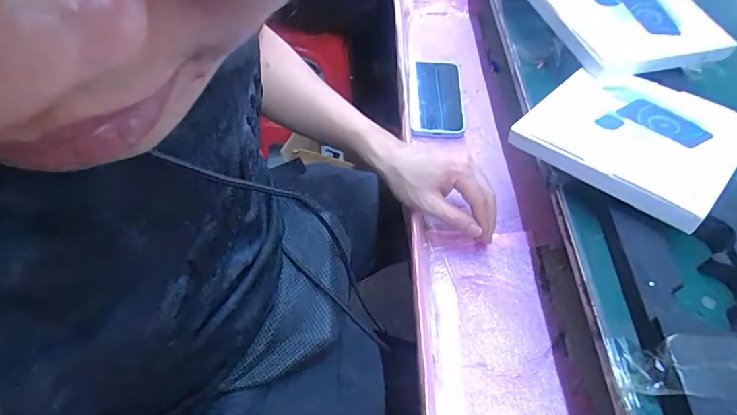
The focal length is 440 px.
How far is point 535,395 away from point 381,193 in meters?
0.369

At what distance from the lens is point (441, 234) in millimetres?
520

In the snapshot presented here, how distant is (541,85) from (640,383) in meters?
0.339

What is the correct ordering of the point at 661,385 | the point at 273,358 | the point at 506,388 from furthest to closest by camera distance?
the point at 273,358 > the point at 506,388 > the point at 661,385

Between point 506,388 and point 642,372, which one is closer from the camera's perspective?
point 642,372

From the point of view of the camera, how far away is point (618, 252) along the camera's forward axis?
0.395 metres

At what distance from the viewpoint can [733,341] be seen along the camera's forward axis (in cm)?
31.7

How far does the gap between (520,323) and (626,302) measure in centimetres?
11.2

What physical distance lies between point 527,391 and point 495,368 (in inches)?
1.37

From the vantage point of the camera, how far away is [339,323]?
1.671 feet

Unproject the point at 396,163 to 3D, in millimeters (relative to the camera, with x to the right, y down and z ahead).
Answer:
(30, -48, 483)

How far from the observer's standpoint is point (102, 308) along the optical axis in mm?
216

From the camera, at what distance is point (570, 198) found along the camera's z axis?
43.1 centimetres

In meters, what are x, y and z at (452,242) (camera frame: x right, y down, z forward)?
(0.098, 0.041, 0.519)

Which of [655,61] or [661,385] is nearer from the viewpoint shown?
[661,385]

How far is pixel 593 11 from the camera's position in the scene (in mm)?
571

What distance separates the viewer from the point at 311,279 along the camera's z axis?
50.7cm

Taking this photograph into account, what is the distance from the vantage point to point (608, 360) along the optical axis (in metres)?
0.356

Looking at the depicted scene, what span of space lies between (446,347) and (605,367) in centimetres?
14.4

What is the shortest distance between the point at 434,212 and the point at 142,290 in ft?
0.984

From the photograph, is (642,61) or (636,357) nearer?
(636,357)

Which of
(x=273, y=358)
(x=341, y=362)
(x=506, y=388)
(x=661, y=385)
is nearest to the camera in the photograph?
(x=661, y=385)

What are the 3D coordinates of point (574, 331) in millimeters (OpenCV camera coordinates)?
(215, 129, 461)
